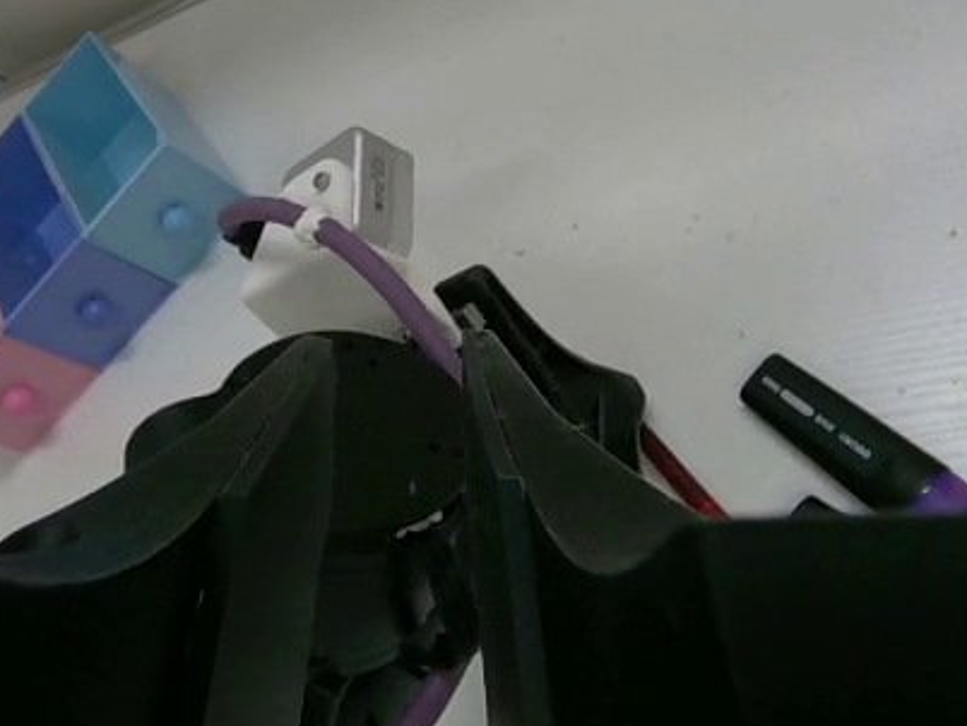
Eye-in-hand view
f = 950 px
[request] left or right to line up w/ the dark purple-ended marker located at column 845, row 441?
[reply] Right.
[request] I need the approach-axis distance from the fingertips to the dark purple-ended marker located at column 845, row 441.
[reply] Around 3.0 inches.
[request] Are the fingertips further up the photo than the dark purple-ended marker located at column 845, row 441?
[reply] Yes.
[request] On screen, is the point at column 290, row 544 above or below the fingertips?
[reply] Below.
